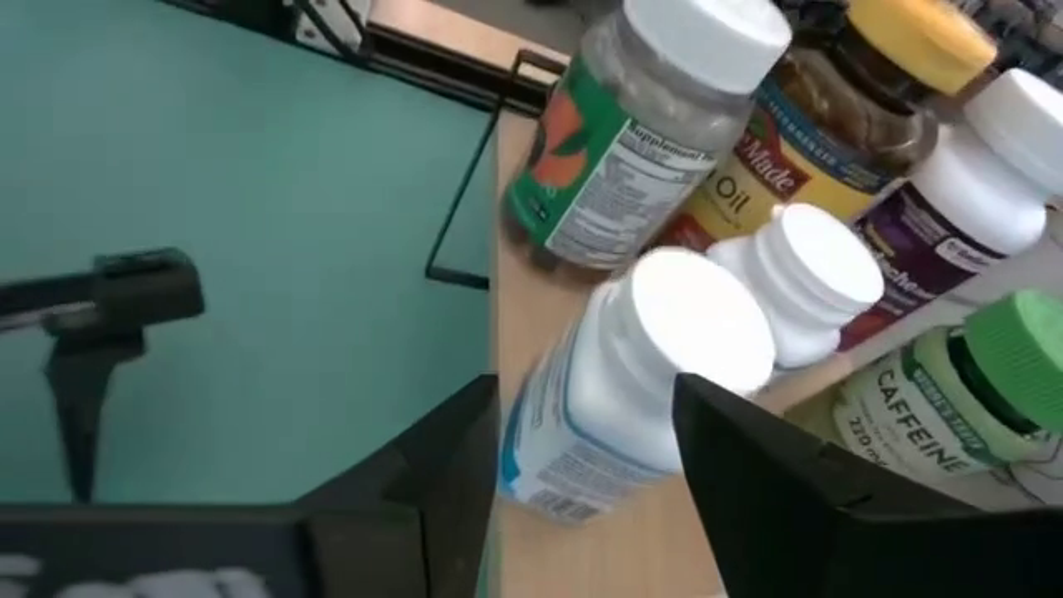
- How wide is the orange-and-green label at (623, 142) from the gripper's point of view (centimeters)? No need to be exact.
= 5
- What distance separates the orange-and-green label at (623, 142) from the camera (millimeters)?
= 168
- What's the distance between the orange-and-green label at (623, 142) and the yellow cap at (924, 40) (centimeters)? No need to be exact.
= 10
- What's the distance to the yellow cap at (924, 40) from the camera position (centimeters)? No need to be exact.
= 17
